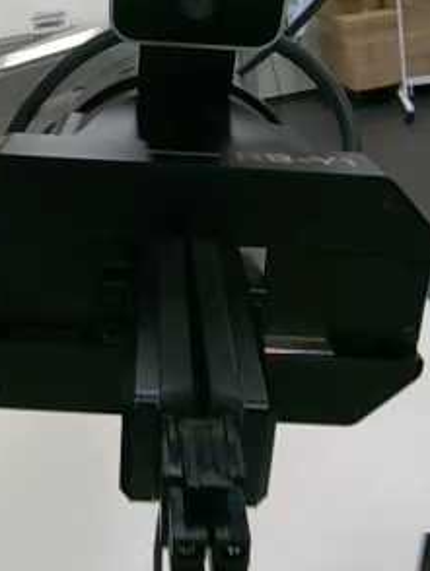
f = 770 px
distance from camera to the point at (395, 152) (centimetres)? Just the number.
395.1
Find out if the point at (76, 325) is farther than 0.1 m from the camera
Yep
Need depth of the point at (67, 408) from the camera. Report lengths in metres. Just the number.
0.187
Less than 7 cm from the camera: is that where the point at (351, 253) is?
Nope
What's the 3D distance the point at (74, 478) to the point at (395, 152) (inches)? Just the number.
137.6
